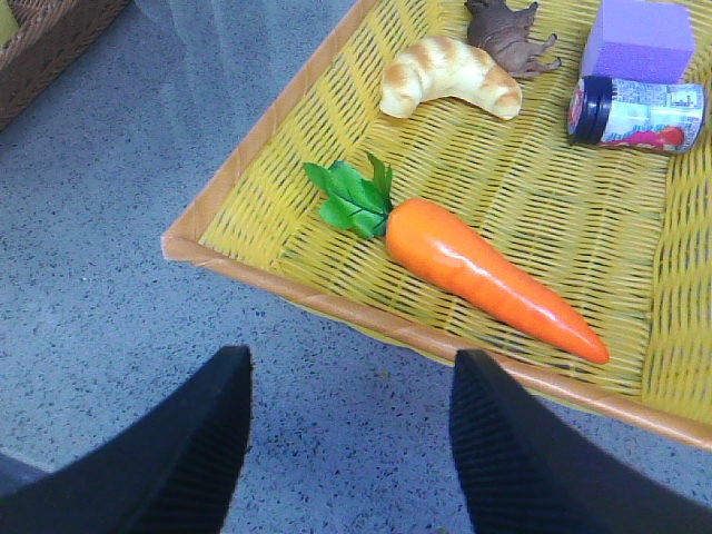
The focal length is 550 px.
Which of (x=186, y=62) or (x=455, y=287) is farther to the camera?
(x=186, y=62)

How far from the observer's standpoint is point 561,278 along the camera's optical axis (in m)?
0.334

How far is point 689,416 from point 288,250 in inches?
8.79

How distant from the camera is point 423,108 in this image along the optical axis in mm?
418

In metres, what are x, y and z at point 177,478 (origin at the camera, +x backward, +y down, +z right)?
(-0.071, 0.029, -0.022)

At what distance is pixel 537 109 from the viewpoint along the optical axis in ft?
1.390

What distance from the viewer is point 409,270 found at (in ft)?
1.076

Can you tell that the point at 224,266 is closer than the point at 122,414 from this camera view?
Yes

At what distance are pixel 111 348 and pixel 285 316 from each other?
0.332 ft

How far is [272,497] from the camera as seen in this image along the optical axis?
27.2cm

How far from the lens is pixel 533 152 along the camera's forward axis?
398 mm

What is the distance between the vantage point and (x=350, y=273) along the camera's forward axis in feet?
1.088

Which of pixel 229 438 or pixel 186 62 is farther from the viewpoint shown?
pixel 186 62

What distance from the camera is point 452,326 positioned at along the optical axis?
1.021ft

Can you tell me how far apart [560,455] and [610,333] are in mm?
265

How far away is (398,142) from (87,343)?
244mm

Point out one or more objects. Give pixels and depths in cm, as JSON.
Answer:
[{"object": "carrot", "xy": [478, 273], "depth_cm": 30.2}, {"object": "yellow tray", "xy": [279, 279], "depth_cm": 25.1}]

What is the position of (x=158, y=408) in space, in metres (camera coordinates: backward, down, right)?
(-0.086, 0.024, -0.030)
